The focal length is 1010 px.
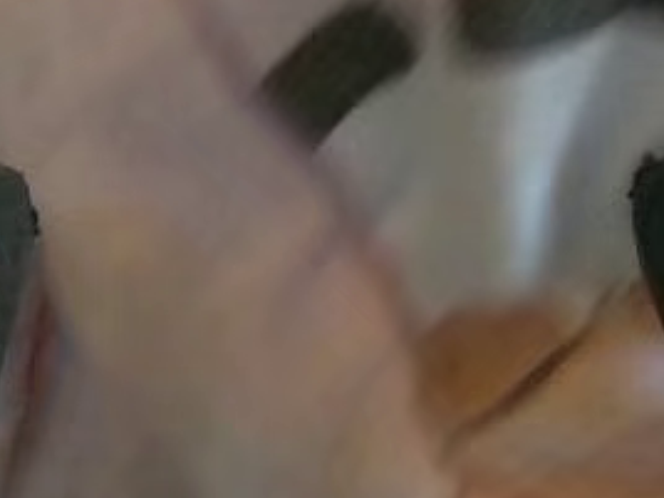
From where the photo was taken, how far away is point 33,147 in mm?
130

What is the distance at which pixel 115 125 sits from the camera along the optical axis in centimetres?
12.4

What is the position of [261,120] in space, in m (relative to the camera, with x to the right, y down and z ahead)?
(-0.009, -0.016, 0.118)

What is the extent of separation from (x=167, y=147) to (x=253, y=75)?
1.7cm

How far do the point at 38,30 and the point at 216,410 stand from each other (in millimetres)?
60

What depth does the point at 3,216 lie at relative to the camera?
0.09m

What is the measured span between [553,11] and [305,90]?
0.03 metres

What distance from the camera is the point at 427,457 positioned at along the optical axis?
137mm

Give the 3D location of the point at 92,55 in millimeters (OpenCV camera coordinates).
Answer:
(-30, -24, 121)

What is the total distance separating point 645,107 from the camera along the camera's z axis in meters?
0.10

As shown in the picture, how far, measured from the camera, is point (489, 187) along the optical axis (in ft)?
0.36

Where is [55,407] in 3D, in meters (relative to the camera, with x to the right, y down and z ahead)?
(-0.054, 0.031, 0.190)

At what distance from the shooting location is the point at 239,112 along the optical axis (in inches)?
4.68

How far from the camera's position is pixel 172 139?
0.12 m

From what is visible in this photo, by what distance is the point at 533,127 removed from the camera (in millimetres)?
104
